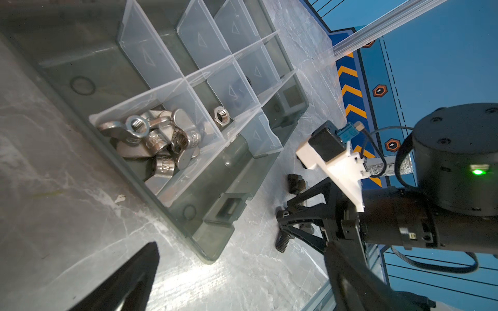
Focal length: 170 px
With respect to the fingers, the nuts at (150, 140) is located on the left.
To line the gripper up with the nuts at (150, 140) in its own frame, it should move 3.1 in left and 1.1 in up.
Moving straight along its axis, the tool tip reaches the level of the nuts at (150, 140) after 3.1 in.
